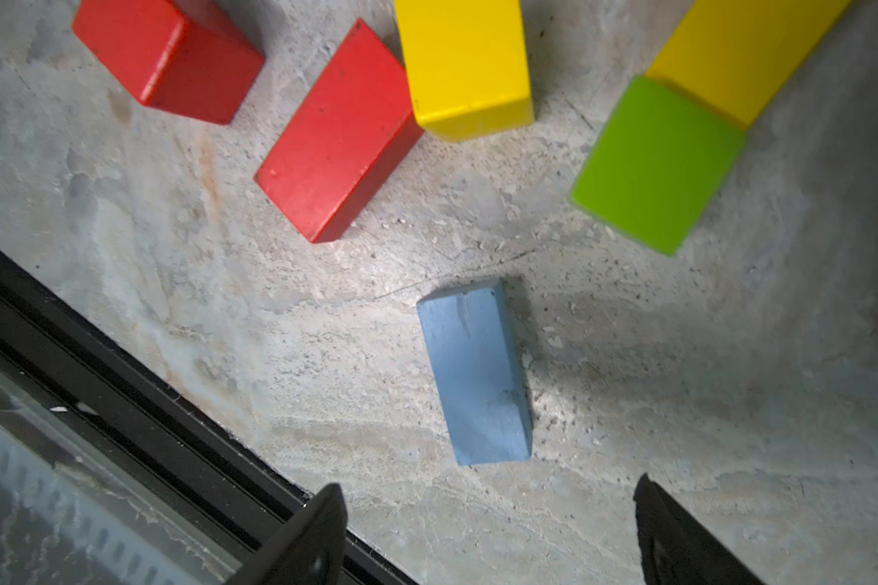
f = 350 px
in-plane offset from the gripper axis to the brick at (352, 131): left 4 centimetres, up 8 centimetres
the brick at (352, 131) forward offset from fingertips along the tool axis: 6 centimetres
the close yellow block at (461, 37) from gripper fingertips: 11 centimetres
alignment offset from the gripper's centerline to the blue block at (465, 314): left 1 centimetre; up 3 centimetres
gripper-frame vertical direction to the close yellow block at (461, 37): up
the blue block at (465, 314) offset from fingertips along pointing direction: 4 centimetres
